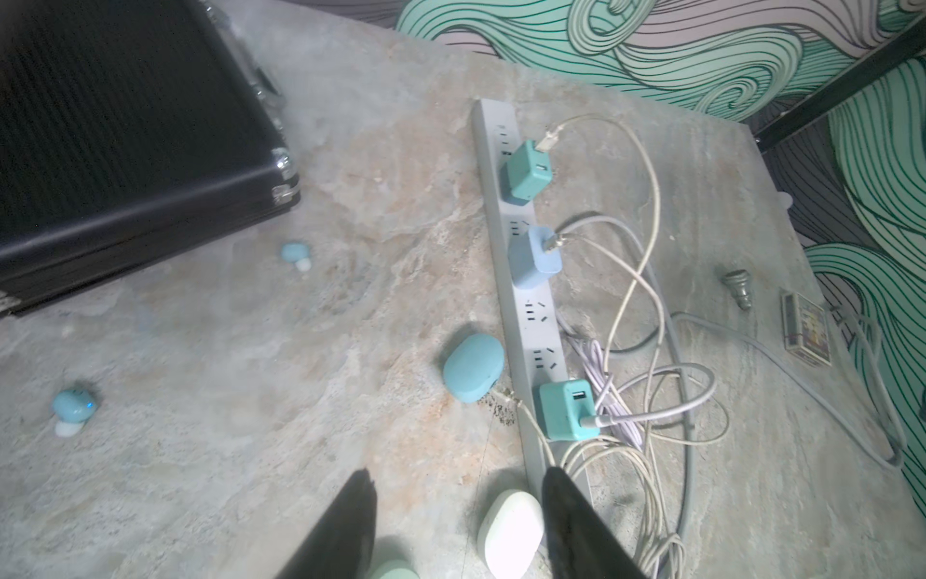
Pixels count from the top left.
Q: Between the teal charger located at (526,172) and the small printed box located at (807,328), which is further from where the shot was taken? Use a full sentence.
A: Between the small printed box located at (807,328) and the teal charger located at (526,172), the object deeper in the scene is the small printed box.
Q: How wide is the light blue charger located at (533,256), so I know how far to open the claw? Use a full sentence.
A: The breadth of the light blue charger located at (533,256) is about 47 mm.
Q: What's the length of the vector from the small printed box located at (807,328) to the light blue charger located at (533,256)? Use a full sentence.
A: A string stretched from the small printed box located at (807,328) to the light blue charger located at (533,256) would measure 478 mm.
